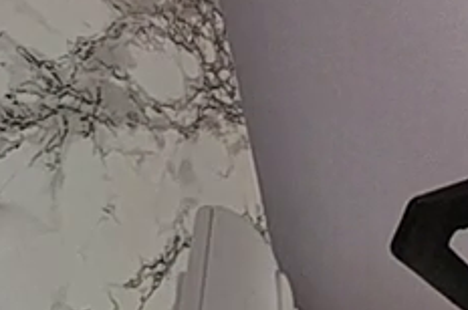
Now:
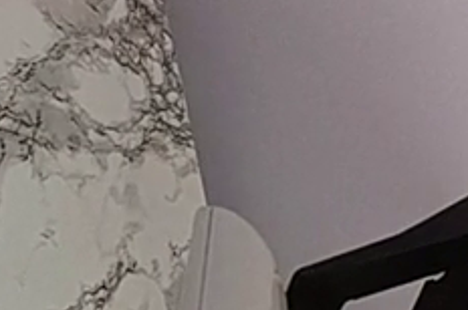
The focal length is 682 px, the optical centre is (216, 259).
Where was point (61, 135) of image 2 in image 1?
[120, 112]
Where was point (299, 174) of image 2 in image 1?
[348, 150]
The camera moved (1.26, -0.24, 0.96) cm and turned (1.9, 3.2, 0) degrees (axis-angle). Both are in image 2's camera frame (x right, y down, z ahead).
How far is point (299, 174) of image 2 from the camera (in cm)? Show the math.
In image 1: (348, 150)
Lens distortion: small
Without the rotation = (348, 150) rotated by (-1.9, -3.2, 0) degrees = (308, 174)
Shift in x = 308 - 299 = 9 px, too small to triangulate
Depth ≈ 64.3 cm
